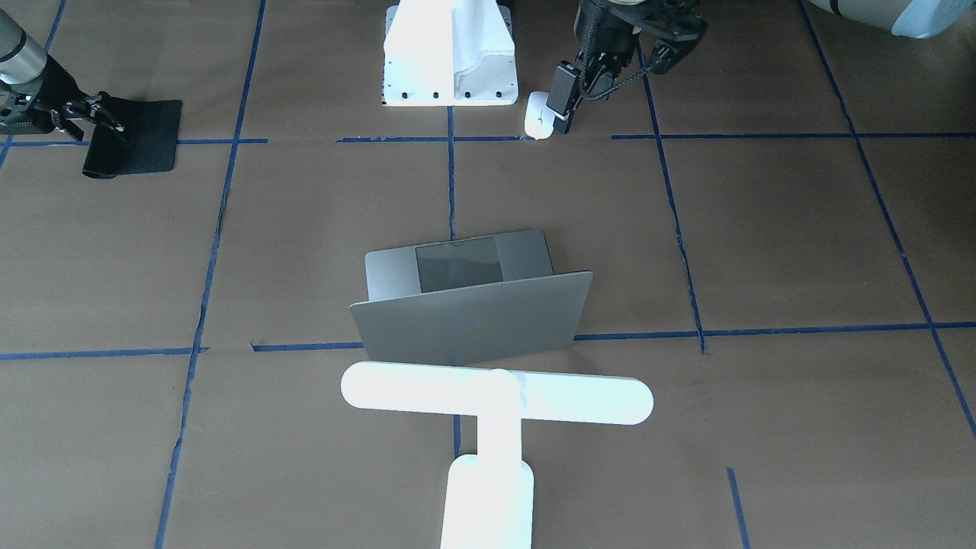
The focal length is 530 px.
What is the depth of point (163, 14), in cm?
109.0
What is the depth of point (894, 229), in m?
0.963
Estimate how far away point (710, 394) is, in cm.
81.8
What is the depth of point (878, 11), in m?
0.717
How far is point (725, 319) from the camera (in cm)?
87.5
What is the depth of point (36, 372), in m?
0.787
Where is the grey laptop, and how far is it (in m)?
(489, 299), 0.665 m
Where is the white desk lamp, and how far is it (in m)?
(489, 497), 0.422 m
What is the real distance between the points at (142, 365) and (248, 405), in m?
0.181
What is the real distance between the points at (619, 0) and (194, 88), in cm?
85.7
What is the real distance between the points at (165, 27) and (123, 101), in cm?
19.8
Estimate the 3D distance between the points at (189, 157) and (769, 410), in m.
1.079
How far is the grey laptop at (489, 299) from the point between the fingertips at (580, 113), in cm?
27.6
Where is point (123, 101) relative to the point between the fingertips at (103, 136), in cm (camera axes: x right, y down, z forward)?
-0.9, -8.4, 6.3
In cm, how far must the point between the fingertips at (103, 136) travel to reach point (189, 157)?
14.4
